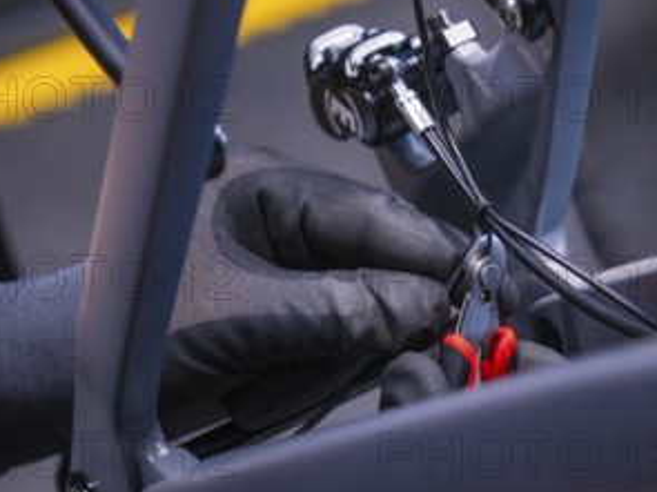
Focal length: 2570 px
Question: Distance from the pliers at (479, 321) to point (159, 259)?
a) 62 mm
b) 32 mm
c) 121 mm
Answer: c

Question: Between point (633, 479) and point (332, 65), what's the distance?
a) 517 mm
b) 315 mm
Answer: b

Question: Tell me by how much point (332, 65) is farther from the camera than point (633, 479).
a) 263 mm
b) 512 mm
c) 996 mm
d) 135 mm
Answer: a

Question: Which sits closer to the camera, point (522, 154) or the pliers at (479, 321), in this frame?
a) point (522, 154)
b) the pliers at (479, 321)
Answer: b

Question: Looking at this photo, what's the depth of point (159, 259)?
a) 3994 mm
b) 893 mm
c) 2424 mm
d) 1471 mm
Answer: b

